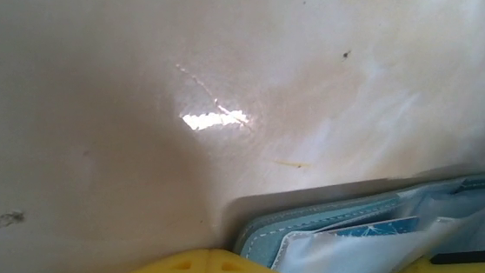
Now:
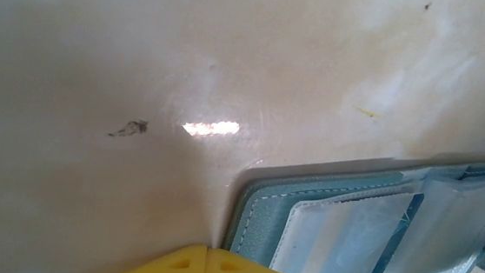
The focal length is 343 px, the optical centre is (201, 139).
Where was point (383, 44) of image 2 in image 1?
[298, 99]
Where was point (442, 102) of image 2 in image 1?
[386, 140]
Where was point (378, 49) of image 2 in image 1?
[292, 104]
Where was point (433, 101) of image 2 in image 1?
[374, 141]
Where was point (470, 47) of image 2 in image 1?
[410, 84]
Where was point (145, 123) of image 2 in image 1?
[19, 213]
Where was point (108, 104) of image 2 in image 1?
out of view
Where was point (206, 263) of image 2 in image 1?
on the gripper
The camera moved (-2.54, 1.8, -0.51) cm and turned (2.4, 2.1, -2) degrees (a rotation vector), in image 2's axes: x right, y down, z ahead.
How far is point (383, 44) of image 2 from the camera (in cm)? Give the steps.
Same point in image 1: (298, 99)
Lens distortion: small
Corrected for the turn = (298, 99) rotated by (-2.4, -2.1, 2) degrees = (285, 117)
Parallax in x = 285 − 383 = -98 px
Pixels from centre = 285 − 201 = 84 px
Depth = (focal length × move right − pixels from centre × move ahead) ÷ parallax = (343 × (-2.54) − 84 × (-0.51)) ÷ (-98) = (-871.22 − (-42.84)) ÷ (-98) = -828.38 ÷ (-98) = 8.5 cm
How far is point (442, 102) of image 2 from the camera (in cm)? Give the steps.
Same point in image 1: (386, 140)
Lens distortion: small
Corrected for the turn = (386, 140) rotated by (-2.4, -2.1, 2) degrees = (370, 160)
Parallax in x = 370 − 442 = -72 px
Pixels from centre = 370 − 201 = 169 px
Depth = (focal length × move right − pixels from centre × move ahead) ÷ parallax = (343 × (-2.54) − 169 × (-0.51)) ÷ (-72) = (-871.22 − (-86.19)) ÷ (-72) = -785.03 ÷ (-72) = 10.9 cm
